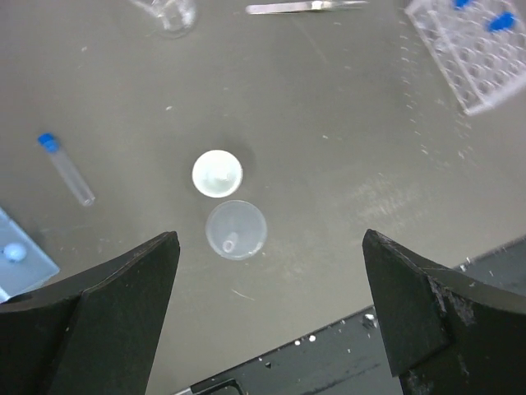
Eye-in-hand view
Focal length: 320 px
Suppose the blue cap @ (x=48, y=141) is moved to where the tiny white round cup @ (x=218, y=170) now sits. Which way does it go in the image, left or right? right
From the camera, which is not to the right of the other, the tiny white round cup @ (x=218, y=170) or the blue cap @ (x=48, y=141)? the blue cap
